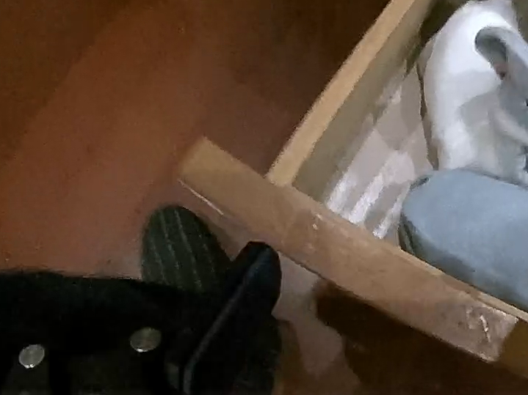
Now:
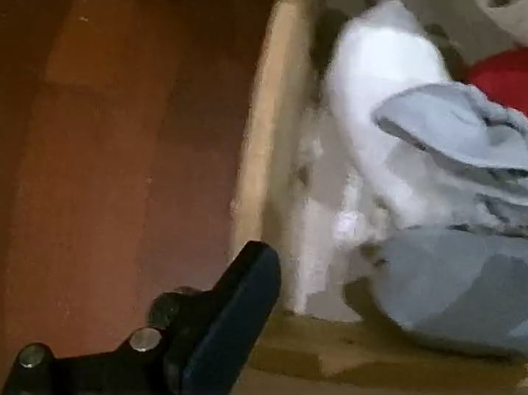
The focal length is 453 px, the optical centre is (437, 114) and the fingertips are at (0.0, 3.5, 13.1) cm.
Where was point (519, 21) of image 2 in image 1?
out of view
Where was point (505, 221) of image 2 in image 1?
out of view
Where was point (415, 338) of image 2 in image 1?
[426, 249]
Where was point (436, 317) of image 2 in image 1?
[449, 233]
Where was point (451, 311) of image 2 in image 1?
[464, 232]
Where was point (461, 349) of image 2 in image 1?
[463, 269]
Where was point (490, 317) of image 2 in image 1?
[495, 245]
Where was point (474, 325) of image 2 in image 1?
[478, 247]
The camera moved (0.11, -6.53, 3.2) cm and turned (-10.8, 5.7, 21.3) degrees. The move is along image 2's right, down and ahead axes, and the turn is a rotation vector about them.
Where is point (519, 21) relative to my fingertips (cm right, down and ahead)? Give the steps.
In image 1: out of view, so can't triangulate
Estimated depth ≈ 20.3 cm
Right of the camera ≈ 3.8 cm
Down from the camera ≈ -4.3 cm
From the fingertips = (right, down, depth) - fingertips = (3.8, -4.3, 20.3) - (0.0, 3.5, 13.1) = (3.8, -7.8, 7.2) cm
Between the fingers? no
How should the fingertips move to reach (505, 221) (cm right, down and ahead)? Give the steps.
In image 1: out of view, so can't triangulate
Estimated depth ≈ 17.2 cm
Right of the camera ≈ 2.7 cm
Down from the camera ≈ 4.2 cm
From the fingertips = (right, down, depth) - fingertips = (2.7, 4.2, 17.2) - (0.0, 3.5, 13.1) = (2.7, 0.7, 4.1) cm
Between the fingers? no
